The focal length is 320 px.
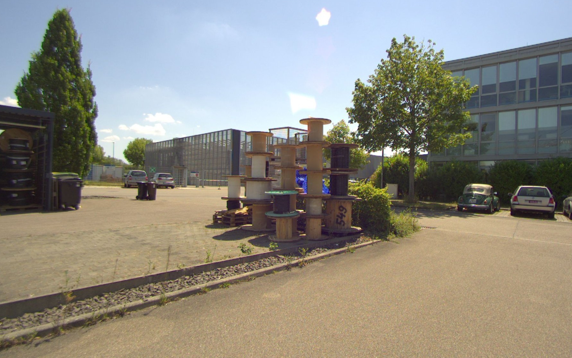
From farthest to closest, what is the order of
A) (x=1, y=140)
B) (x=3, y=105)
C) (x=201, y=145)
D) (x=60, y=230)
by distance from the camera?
1. (x=201, y=145)
2. (x=1, y=140)
3. (x=3, y=105)
4. (x=60, y=230)

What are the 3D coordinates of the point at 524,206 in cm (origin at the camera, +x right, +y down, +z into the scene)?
(1123, 123, 1452)

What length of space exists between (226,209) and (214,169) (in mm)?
46369

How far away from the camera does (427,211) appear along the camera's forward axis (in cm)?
1504

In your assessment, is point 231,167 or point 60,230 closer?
point 60,230

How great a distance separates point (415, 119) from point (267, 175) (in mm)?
13786

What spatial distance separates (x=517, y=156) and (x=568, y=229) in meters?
15.0

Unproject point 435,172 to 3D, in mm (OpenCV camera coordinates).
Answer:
(11113, -489, 23076)

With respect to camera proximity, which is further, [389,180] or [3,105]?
[389,180]

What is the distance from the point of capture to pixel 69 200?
1228cm

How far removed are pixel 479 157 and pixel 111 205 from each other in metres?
25.2

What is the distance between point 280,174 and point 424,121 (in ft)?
48.6

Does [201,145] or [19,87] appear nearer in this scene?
[19,87]

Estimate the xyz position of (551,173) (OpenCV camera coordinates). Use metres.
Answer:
(16.03, -0.31, 18.61)

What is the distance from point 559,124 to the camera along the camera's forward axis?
71.2 ft

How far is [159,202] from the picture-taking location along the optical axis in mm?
15194

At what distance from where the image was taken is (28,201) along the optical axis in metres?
12.4

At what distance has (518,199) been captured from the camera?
14761 millimetres

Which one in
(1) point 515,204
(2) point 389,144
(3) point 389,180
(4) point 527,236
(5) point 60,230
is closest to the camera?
(5) point 60,230

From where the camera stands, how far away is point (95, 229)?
7.99m

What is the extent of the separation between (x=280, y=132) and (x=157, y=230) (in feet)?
13.7

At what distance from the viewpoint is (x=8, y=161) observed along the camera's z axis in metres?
11.6

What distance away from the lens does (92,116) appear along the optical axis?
17376 millimetres
